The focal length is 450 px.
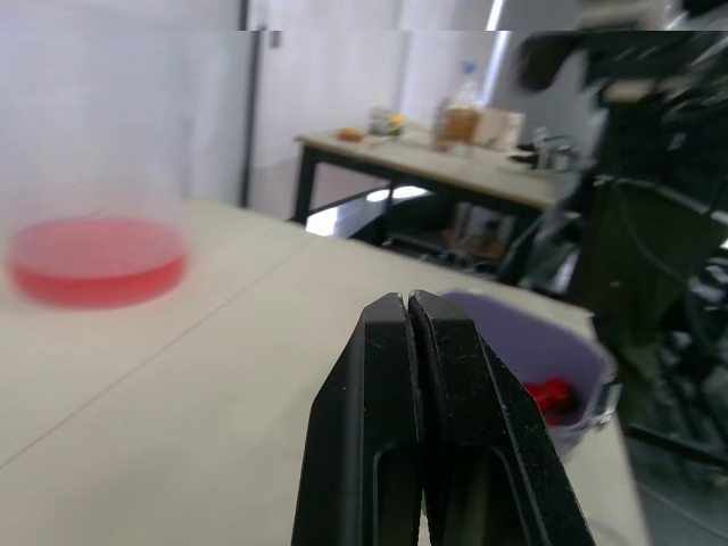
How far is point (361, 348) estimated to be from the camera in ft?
0.23

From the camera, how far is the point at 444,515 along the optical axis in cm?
6.2

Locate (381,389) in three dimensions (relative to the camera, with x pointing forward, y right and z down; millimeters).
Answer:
(62, 2, 16)

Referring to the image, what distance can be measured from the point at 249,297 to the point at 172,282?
3.25 inches

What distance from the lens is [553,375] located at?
0.39 meters

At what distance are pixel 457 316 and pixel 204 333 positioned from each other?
37.9 cm

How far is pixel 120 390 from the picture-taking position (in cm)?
33.3

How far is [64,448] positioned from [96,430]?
2.1 cm

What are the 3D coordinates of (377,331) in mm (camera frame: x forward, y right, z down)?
(73, 2, 10)

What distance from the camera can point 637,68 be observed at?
0.769 ft

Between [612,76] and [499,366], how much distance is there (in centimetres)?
24.1

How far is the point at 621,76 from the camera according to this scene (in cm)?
24.0

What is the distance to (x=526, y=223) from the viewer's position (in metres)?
1.15

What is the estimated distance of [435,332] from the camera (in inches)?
2.83

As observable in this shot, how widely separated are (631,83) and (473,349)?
0.24 meters

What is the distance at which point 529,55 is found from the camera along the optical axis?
24.8cm

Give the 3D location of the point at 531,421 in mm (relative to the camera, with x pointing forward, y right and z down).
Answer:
(62, 23, 21)
